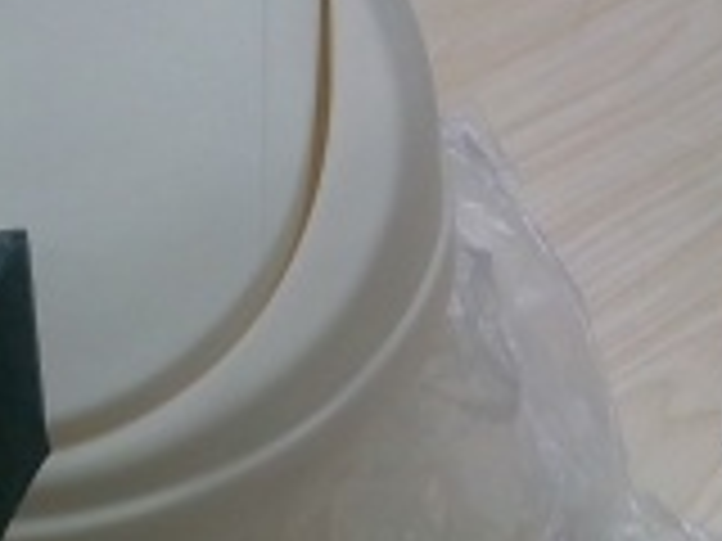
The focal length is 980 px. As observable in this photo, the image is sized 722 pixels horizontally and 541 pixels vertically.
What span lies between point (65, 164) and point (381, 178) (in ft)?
0.139

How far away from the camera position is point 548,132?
384 mm

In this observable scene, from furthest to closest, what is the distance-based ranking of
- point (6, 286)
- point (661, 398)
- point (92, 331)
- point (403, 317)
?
1. point (661, 398)
2. point (403, 317)
3. point (92, 331)
4. point (6, 286)

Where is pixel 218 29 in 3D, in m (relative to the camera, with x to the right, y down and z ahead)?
(-0.019, -0.033, 0.131)

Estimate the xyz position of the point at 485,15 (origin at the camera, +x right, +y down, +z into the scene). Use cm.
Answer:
(5.4, -11.3, 43.5)

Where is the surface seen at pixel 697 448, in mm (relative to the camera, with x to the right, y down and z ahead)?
(97, 51, 293)

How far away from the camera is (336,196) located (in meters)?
0.131

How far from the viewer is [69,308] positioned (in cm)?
12.2

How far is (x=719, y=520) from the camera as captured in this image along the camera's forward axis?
279 mm

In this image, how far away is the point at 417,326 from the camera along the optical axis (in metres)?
0.149

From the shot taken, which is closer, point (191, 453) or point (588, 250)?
point (191, 453)

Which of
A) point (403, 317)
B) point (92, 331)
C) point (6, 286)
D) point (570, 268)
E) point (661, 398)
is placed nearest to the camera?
point (6, 286)

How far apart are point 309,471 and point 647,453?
0.177 m

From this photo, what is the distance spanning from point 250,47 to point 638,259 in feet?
0.785

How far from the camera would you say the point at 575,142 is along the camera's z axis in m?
0.381

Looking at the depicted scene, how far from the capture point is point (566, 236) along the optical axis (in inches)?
13.70

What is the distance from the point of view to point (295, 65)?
0.131 meters

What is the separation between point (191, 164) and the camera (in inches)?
5.06

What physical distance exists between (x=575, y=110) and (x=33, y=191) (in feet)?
0.984

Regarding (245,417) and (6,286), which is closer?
(6,286)

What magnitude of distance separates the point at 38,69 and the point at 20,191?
17mm

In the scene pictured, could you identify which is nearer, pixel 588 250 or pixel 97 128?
pixel 97 128

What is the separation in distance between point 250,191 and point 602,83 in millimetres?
306
